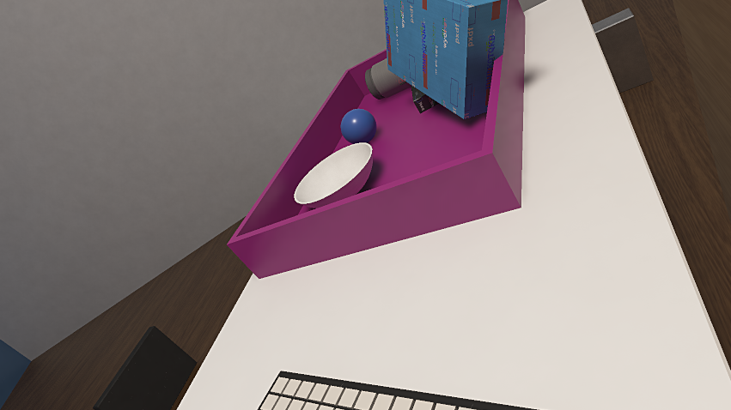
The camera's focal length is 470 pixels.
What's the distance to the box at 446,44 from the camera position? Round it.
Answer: 66 cm
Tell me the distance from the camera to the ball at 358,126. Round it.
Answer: 84 cm
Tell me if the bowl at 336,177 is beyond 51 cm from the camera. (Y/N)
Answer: Y
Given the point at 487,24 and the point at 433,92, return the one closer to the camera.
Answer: the point at 487,24
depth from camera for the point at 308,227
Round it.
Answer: 61 cm
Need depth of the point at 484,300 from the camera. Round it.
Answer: 43 cm
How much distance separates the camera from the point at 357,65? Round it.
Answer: 109 cm
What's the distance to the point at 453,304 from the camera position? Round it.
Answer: 45 cm
